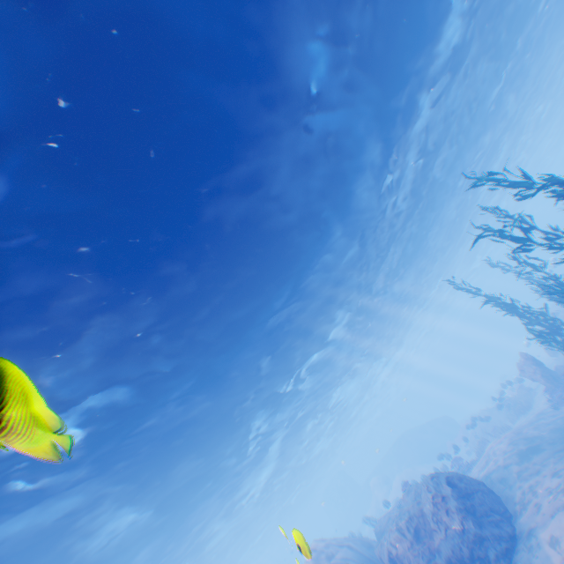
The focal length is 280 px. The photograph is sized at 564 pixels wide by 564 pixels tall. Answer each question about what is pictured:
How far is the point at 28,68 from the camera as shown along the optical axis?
16.9ft

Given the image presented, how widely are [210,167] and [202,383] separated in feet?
32.5

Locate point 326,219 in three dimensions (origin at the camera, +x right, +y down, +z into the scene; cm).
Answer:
(215, -301, 1364)

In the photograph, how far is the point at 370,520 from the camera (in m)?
20.4

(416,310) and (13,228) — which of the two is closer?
(13,228)

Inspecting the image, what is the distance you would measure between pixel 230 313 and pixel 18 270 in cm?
716

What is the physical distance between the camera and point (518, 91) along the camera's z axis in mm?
22078

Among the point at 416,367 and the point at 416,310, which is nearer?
the point at 416,310

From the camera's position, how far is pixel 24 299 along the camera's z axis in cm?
693

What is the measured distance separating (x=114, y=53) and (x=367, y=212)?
1313cm

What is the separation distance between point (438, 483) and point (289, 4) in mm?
17208

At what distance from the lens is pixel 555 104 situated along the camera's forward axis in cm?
3170

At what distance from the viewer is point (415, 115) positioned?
14.2 meters

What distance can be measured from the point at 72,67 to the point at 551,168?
7504cm

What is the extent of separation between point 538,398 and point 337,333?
16012 mm

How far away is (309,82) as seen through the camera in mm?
9227

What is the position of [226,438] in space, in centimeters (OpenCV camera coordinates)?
(-359, 1018, 1836)

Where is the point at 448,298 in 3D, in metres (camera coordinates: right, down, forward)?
(28.79, 2.83, 48.88)

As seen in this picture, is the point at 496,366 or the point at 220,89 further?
the point at 496,366

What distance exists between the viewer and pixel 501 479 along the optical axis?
12.4 m

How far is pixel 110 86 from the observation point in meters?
6.04

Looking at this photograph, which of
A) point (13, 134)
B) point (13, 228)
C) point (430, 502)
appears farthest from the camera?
point (430, 502)

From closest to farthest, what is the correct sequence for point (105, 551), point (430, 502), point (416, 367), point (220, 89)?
point (220, 89) → point (430, 502) → point (105, 551) → point (416, 367)
